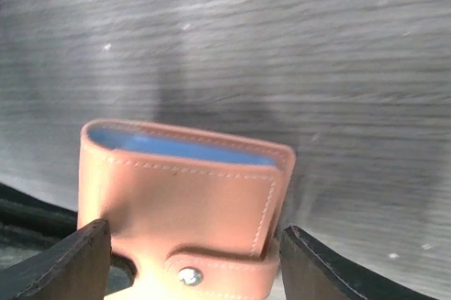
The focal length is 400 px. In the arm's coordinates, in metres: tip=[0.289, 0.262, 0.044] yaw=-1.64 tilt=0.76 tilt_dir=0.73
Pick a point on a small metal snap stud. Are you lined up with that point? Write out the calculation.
Small metal snap stud: pixel (190, 275)
Going straight down, the gripper lands at: (194, 232)
Offset right in the image ≈ 0.001 m
Offset up in the image ≈ -0.018 m
Image right, in the arm's axes = (cos(yaw), sin(yaw)) = (cos(-1.64), sin(-1.64)) = (-0.069, -0.998)
Image up, in the arm's axes = (-sin(yaw), cos(yaw)) = (0.998, -0.069)
Move = offset right · image right + offset up · image up = 0.001 · (-0.069, -0.998) + (-0.018) · (0.998, -0.069) = (-0.018, 0.000) m
Goal = tip + move = (0.289, 0.262) + (-0.018, 0.000) = (0.271, 0.262) m
Distance to move = √((-0.018)² + 0.000²) = 0.018 m
Lined up (within 0.02 m)? 0.018 < 0.02, so yes
